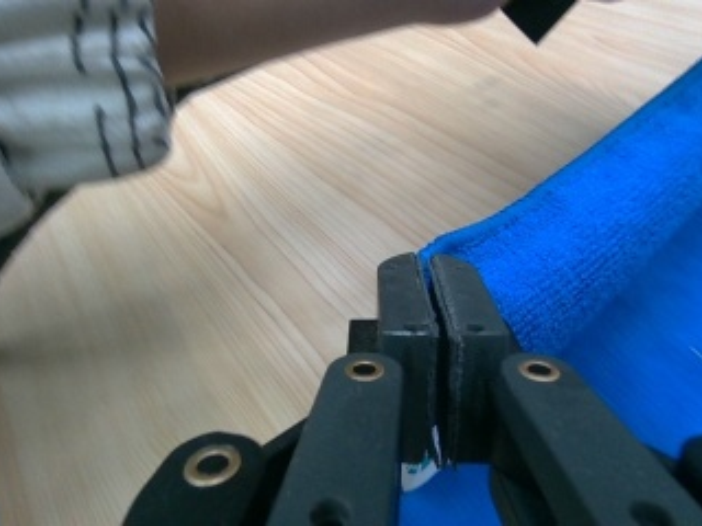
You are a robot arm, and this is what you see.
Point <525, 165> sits 249 mm from the camera.
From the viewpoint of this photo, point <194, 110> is 342 mm away.
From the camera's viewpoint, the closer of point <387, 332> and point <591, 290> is point <387, 332>.
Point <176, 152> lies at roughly 308 mm from the camera.
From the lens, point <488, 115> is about 285 mm away.
